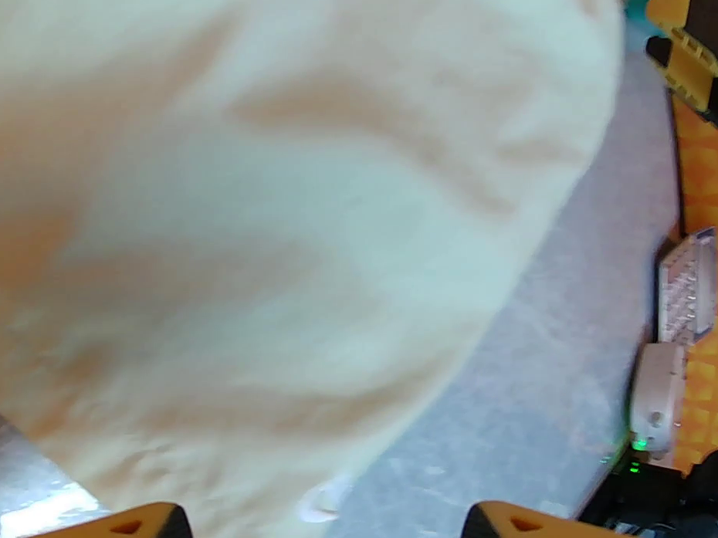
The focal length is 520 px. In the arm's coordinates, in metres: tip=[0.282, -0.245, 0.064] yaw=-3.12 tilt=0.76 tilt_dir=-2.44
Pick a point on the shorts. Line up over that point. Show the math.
Shorts: at (204, 158)
Spot straight below the gripper: (168, 421)
Offset right in the picture: about 0.011 m
Offset up in the picture: about 0.073 m
Picture right, in the arm's axes = (cos(yaw), sin(yaw)) = (cos(-3.12), sin(-3.12)) = (-1.000, -0.022)
Picture up, in the arm's axes = (-sin(yaw), cos(yaw)) = (0.022, -1.000)
Move = offset right * picture right + offset up * picture up = 0.011 * (-1.000, -0.022) + 0.073 * (0.022, -1.000) = (-0.009, -0.073) m
Goal = tip + move = (0.282, -0.245) + (-0.009, -0.073) = (0.273, -0.318) m
Distance to move = sqrt((-0.009)^2 + (-0.073)^2) = 0.074 m
Lined up before the move (within 0.02 m)? 0.074 >= 0.02, so no
